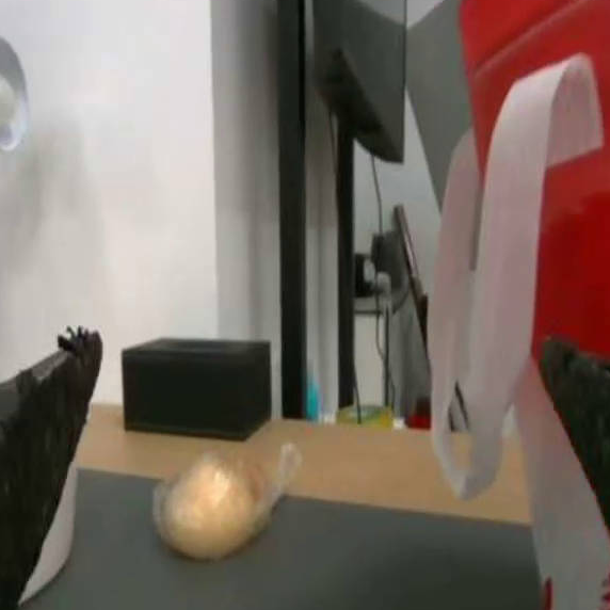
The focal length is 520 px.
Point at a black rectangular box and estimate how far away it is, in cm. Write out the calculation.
Pixel: (185, 386)
Edge pixels: (123, 387), (270, 391)
Apparent size = √((270 - 123)² + (391 - 387)²) = 147 px
True size ≈ 22.5 cm
Depth = focal length · true size / apparent size = 520 · 22.5 / 147 = 79.6 cm
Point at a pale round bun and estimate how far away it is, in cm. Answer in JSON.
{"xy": [209, 512], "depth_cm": 44.6}
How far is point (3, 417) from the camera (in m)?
0.086
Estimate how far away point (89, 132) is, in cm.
92.8
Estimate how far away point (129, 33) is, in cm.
88.0
